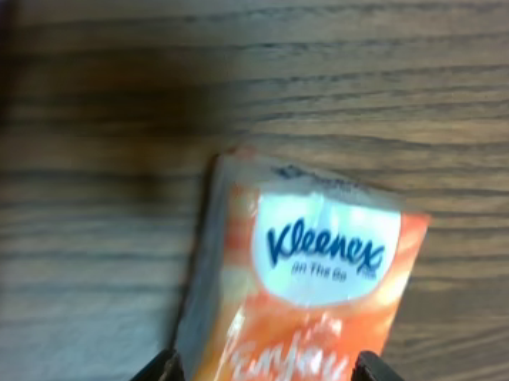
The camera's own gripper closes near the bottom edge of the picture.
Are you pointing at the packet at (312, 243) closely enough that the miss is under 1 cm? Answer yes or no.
No.

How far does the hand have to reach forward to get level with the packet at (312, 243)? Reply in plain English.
The remaining forward travel before the fingers are even with the packet at (312, 243) is 0.7 in.

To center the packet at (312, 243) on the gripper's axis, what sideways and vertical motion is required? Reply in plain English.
The in-plane displacement from the gripper axis to the packet at (312, 243) amounts to 0.4 in right and 0.8 in up.

